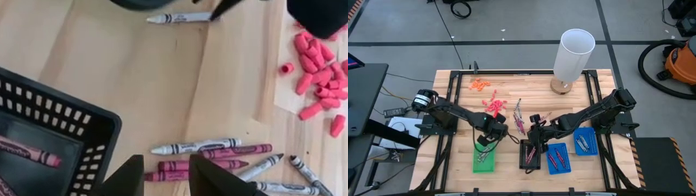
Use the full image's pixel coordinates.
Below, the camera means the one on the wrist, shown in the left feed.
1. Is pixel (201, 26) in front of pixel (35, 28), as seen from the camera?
No.
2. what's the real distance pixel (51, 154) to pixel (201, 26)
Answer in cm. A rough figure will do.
20
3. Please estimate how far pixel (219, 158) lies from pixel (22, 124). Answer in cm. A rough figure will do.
17
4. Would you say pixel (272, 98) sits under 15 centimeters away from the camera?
No.
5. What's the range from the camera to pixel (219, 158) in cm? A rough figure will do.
27
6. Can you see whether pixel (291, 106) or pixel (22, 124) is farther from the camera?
pixel (291, 106)
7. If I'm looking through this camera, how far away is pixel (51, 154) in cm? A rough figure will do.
21
